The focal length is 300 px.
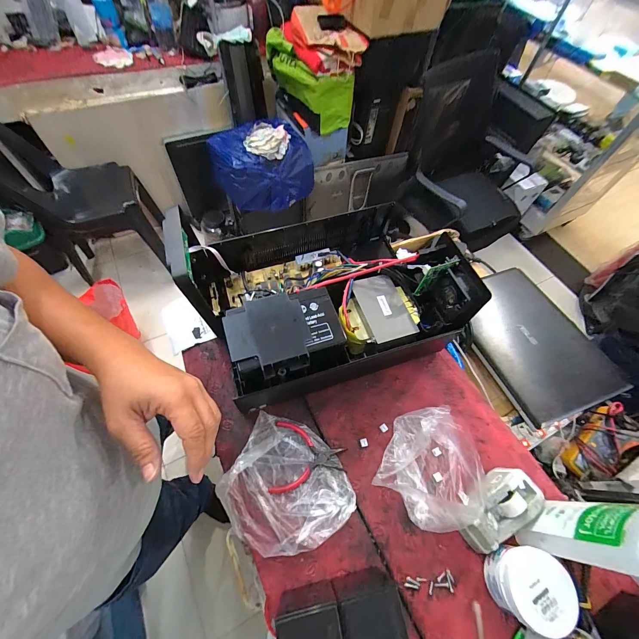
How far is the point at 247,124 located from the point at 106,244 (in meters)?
1.045

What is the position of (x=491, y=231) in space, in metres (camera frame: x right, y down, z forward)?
(0.739, -0.380, 1.273)

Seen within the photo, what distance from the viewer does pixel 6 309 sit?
0.791 feet

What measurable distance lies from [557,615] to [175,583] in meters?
1.176

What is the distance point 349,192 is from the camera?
1.557 m

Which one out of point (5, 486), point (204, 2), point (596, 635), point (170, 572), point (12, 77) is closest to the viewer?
point (5, 486)

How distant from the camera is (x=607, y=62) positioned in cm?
127.8

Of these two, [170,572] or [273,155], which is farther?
[273,155]

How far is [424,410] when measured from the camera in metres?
0.486

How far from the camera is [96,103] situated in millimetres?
1271

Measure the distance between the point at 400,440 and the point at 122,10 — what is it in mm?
2209

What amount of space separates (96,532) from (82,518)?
29mm

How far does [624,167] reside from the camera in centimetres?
157.5

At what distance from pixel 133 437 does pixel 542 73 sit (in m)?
2.147

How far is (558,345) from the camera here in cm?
61.8

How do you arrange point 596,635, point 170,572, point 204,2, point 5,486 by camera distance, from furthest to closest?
1. point 204,2
2. point 170,572
3. point 596,635
4. point 5,486

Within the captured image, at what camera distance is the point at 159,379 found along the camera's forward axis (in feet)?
0.944

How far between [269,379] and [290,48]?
4.931ft

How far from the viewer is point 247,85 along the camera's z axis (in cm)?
187.7

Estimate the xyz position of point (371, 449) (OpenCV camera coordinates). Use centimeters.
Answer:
(8.1, 20.1, 45.8)

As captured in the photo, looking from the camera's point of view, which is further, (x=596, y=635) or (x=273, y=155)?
(x=273, y=155)

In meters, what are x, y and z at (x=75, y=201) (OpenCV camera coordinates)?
(-1.139, -0.550, 1.379)

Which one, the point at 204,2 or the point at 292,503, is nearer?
the point at 292,503
